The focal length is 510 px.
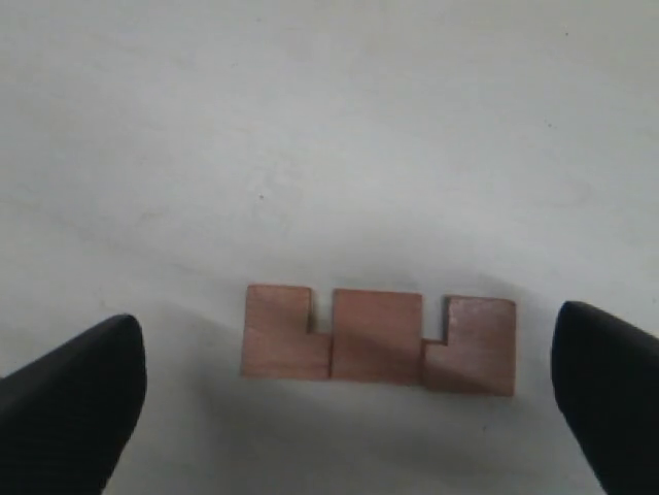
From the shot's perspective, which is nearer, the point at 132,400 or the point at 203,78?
the point at 132,400

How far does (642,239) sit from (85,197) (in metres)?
0.162

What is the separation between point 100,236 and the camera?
15.4cm

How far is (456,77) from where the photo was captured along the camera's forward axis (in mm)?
151

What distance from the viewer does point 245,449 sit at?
145mm

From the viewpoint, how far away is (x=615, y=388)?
0.315ft

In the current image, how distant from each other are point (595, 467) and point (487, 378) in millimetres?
37

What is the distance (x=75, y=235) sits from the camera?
0.506 feet

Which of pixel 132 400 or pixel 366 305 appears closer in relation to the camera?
pixel 132 400

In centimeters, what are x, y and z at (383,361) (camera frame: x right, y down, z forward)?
(1.6, 3.8, 14.3)

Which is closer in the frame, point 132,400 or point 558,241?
point 132,400

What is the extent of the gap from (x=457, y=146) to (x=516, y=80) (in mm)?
26

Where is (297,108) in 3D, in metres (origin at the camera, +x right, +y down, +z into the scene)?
(-0.009, -0.036, 0.153)

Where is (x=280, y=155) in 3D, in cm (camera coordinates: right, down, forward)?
(-1.4, -2.2, 15.2)

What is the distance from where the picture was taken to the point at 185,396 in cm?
14.8

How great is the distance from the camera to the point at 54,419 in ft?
0.282

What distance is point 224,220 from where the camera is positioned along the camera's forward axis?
152 millimetres

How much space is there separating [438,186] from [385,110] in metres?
0.027

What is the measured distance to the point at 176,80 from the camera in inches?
6.16

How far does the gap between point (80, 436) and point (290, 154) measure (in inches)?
3.55

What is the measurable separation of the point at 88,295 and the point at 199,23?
89mm
